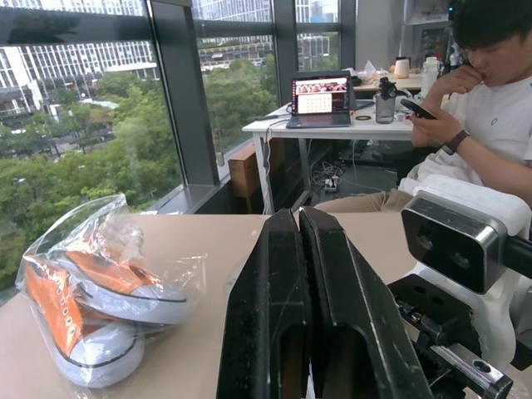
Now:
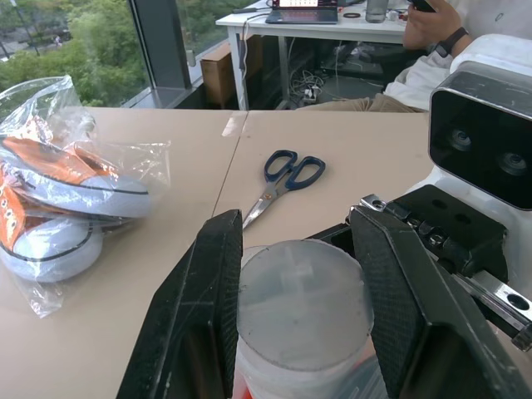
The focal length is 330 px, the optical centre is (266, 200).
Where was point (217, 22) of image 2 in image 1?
[243, 128]
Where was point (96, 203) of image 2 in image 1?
[143, 311]
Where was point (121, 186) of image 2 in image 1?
[165, 296]
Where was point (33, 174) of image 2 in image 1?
[92, 285]
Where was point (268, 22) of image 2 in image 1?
[288, 127]
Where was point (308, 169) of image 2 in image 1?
hidden
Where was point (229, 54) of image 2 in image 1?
[253, 154]
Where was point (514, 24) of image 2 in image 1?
[511, 126]
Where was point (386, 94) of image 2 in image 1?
[400, 189]
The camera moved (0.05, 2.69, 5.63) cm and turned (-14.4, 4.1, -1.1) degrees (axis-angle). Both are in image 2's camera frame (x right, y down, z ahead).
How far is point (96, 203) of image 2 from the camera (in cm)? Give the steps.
Match in image 1: (143, 311)
Lens distortion: small
Corrected for the turn = (143, 311) rotated by (14.4, -4.1, 1.1) degrees = (121, 224)
Disparity in x = 121 - 96 = 25 px
Pixels from centre = 121 - 266 = -145 px
Depth = (focal length × move right - pixels from centre × move ahead) / disparity = (330 × 0.05 - (-145) × 5.63) / 25 = (16.5 - (-816.35)) / 25 = 832.85 / 25 = 33.3 cm
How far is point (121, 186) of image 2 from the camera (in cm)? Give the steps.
Match in image 1: (165, 296)
Lens distortion: small
Corrected for the turn = (165, 296) rotated by (14.4, -4.1, 1.1) degrees = (142, 210)
Disparity in y = 210 - 186 = 24 px
Pixels from centre = 210 - 200 = 10 px
Depth = (focal length × move down - pixels from centre × move ahead) / disparity = (330 × 2.69 - 10 × 5.63) / 24 = (887.7 - 56.3) / 24 = 831.4 / 24 = 34.6 cm
